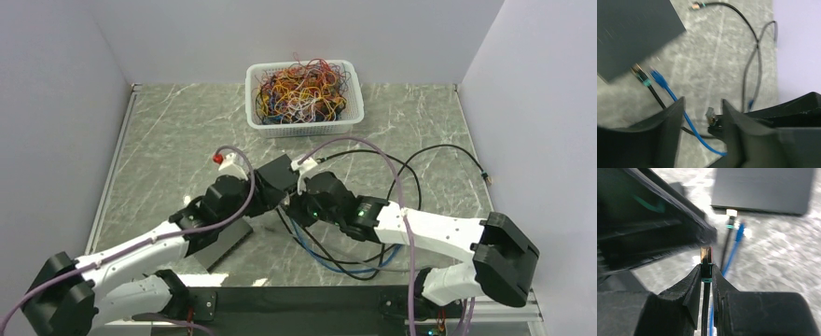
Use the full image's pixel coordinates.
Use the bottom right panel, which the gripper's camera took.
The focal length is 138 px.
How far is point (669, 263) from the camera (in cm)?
28.7
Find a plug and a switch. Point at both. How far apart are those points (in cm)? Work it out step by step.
Plug: at (706, 253), depth: about 13.9 cm
Switch: at (761, 189), depth: about 22.5 cm
Difference across the image: about 13.6 cm
Depth difference = 22.5 - 13.9 = 8.6 cm
Total distance = sqrt(difference across the image^2 + depth difference^2) = sqrt(13.6^2 + 8.6^2) = 16.1 cm
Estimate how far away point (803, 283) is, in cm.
22.2
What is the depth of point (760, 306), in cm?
3.2
